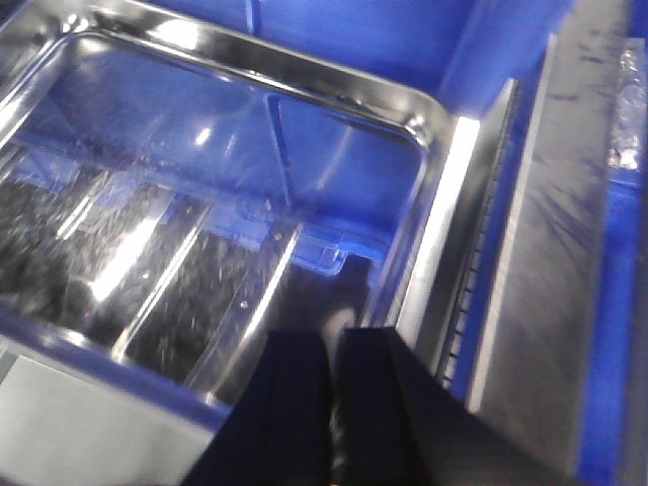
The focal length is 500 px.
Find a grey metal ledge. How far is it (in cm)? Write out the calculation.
Location: (537, 263)
Edges: (506, 223), (600, 237)
Apparent size = √((600 - 506)² + (237 - 223)²) = 95 px
Actual size ≈ 4.2 cm
Distance = focal length × actual size / apparent size = 500 × 4.2 / 95 = 22.1 cm
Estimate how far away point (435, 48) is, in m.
0.253
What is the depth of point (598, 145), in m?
0.252
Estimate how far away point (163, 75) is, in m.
0.296
